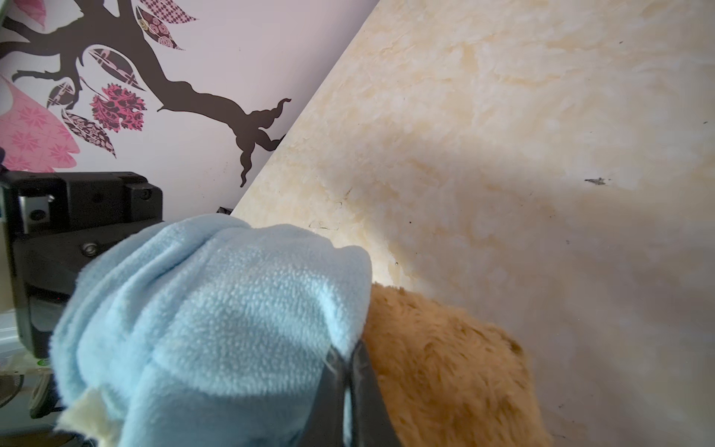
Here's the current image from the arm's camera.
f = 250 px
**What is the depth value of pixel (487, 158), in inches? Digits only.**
11.7

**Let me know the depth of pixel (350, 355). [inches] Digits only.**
3.3

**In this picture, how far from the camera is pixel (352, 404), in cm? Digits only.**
7.1

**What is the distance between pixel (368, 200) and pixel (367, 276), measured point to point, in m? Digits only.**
0.279

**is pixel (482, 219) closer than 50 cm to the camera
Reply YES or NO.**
YES

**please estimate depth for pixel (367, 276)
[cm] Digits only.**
10.5

